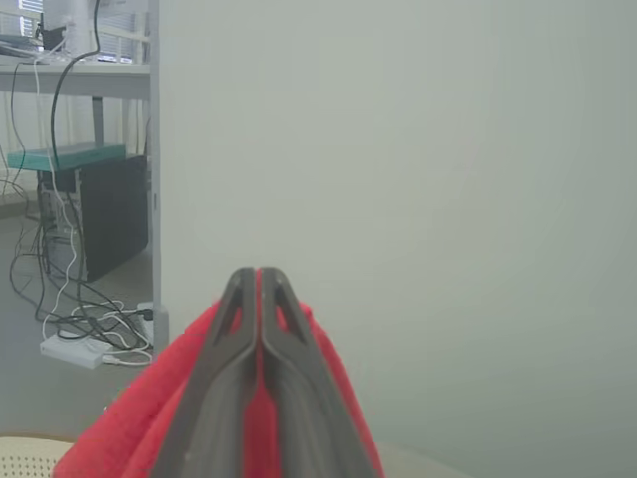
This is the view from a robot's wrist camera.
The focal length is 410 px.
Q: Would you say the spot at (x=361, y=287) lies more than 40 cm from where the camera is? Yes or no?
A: Yes.
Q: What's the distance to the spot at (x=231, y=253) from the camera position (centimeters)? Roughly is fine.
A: It's roughly 79 cm from the lens.
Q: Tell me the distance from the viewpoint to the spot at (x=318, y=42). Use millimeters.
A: 633 mm.
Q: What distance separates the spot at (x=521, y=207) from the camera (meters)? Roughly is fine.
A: Maybe 0.58 m.
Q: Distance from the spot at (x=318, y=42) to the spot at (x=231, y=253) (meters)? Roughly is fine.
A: Around 0.40 m.
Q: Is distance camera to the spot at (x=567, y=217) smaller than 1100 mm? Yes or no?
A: Yes.
